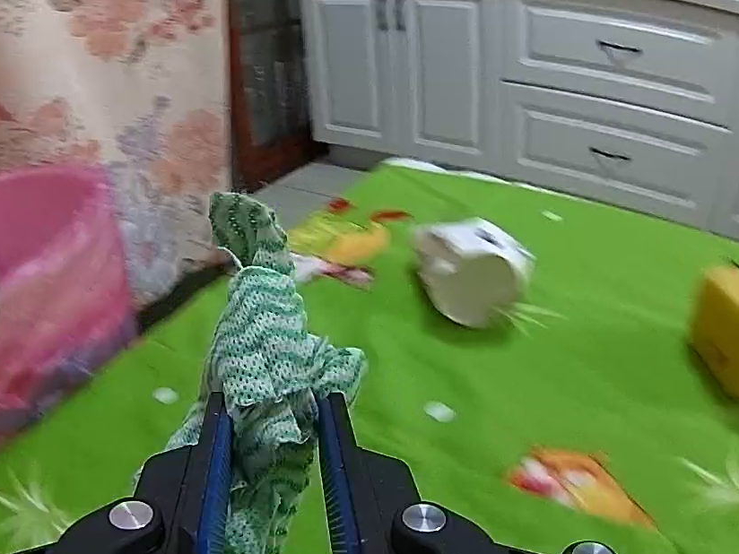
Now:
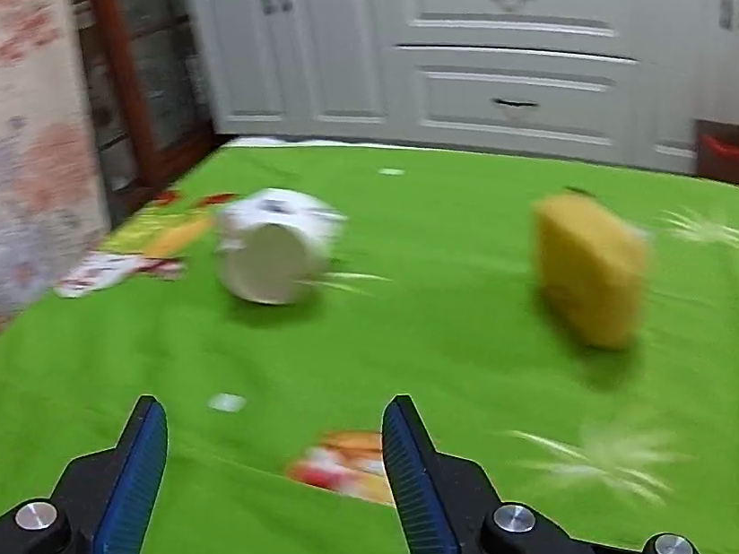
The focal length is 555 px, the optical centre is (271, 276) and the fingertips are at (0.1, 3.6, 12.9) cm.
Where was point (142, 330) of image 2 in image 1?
[343, 332]
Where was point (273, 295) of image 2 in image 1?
[469, 317]
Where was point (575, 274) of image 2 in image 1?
[731, 336]
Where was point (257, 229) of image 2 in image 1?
[478, 256]
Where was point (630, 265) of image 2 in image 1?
out of view
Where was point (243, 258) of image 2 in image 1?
[451, 280]
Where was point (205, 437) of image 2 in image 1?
[423, 441]
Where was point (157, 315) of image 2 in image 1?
[358, 320]
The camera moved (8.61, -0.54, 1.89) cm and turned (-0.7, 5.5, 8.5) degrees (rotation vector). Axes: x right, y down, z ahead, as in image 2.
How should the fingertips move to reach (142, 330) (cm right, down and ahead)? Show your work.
Match in image 1: (343, 332)
Lens distortion: small
Without the rotation = (343, 332) rotated by (0.7, -5.5, -8.5) degrees = (296, 318)
Disparity in x = 296 - 142 = 154 px
Pixels from centre = 296 - 271 = 25 px
Depth = (focal length * move right - pixels from centre * move ahead) / disparity = (555 * 8.61 - 25 * 1.89) / 154 = (4778.55 - 47.25) / 154 = 4731.3 / 154 = 30.7 cm
Right of the camera: about -7.3 cm
Down from the camera: about 3.0 cm
From the fingertips = (right, down, depth) - fingertips = (-7.3, 3.0, 30.7) - (0.1, 3.6, 12.9) = (-7.4, -0.6, 17.8) cm
Between the fingers? no
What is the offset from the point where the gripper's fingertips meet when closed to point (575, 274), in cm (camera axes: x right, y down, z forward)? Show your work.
Match in image 1: (731, 336)
Lens distortion: too large to triangulate
Depth by eye: about 22.1 cm
Right of the camera: about 13.6 cm
Down from the camera: about -0.1 cm
From the fingertips = (right, down, depth) - fingertips = (13.6, -0.1, 22.1) - (0.1, 3.6, 12.9) = (13.5, -3.7, 9.2) cm
Between the fingers? no
